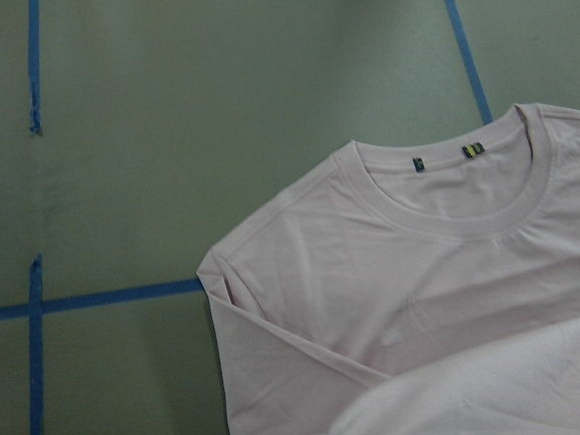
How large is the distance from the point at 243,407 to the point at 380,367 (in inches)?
4.18

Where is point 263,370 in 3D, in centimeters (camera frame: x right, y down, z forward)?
(-2.0, 11.5, 34.8)

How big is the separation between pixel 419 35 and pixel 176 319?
338mm

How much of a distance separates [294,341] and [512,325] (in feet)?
0.566

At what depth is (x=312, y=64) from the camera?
0.431m

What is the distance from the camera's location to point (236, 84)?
42.3 cm

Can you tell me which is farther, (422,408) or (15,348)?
(15,348)

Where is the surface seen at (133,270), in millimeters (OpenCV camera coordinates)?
(-124, 42, 370)

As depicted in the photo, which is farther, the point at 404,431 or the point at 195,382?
the point at 195,382

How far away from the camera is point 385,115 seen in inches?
16.47

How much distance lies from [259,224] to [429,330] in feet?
0.519

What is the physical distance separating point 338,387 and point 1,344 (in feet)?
0.839

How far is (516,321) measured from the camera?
36.6 cm

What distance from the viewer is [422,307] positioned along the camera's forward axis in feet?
1.204

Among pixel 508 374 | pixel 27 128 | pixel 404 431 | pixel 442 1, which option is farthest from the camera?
pixel 442 1

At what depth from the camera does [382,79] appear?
0.429 metres

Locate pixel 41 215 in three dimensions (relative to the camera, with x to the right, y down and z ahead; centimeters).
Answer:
(-20.3, -0.1, 38.0)

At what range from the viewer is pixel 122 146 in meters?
0.401

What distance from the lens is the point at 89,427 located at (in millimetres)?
334

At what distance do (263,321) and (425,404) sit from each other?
0.133 metres

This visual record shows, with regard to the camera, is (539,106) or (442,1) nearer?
(539,106)

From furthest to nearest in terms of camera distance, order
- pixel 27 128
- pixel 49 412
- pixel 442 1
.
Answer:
1. pixel 442 1
2. pixel 27 128
3. pixel 49 412

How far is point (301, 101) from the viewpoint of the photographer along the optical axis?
0.420 m
